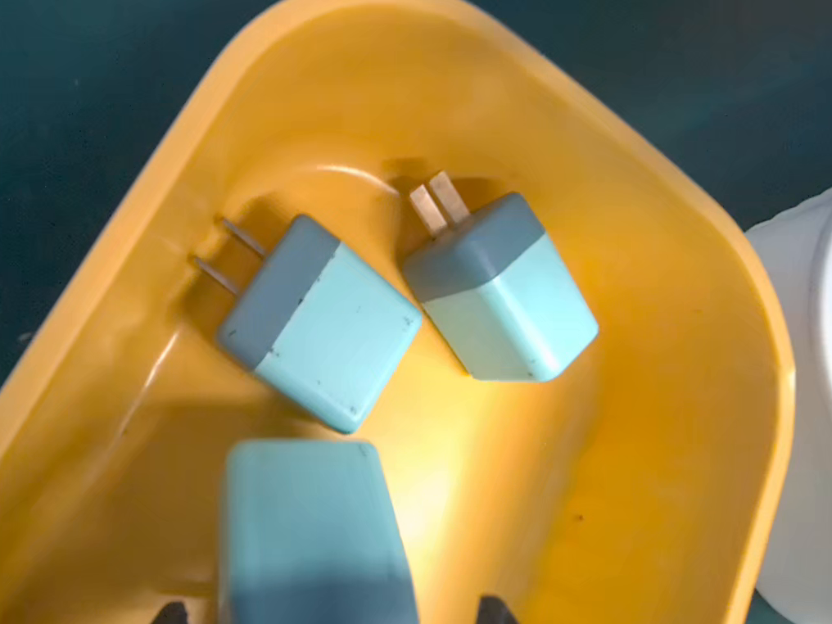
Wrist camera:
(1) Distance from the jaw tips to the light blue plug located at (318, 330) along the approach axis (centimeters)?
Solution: 5.5
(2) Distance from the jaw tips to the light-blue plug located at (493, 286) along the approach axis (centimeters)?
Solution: 6.4
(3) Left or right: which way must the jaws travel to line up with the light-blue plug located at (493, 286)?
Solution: right
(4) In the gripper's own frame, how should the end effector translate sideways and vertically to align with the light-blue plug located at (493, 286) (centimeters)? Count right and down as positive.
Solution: [4.1, -2.3]
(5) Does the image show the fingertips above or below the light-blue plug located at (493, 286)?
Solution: below
